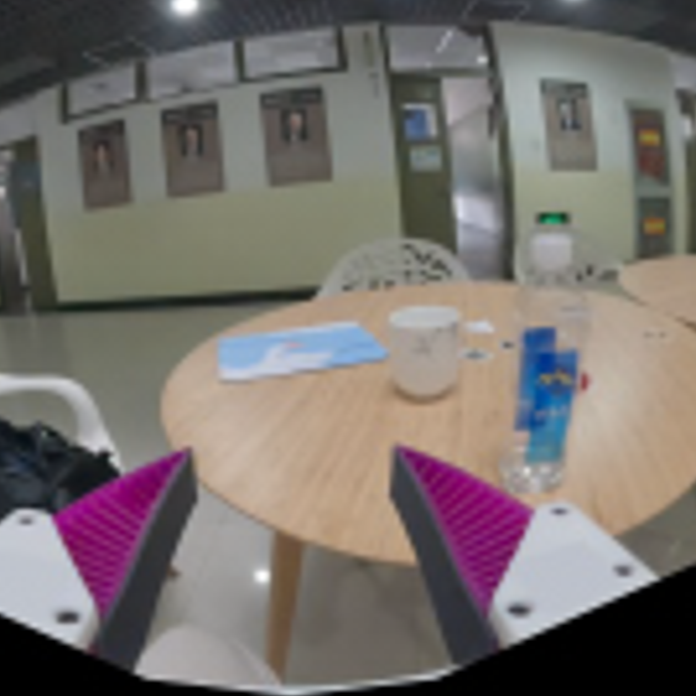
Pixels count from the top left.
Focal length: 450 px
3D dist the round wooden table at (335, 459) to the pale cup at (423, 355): 0.17 m
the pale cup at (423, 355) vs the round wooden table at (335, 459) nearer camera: the round wooden table
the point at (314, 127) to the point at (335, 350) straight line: 3.91 m
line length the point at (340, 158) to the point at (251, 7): 1.70 m
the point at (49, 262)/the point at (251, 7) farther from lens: the point at (49, 262)
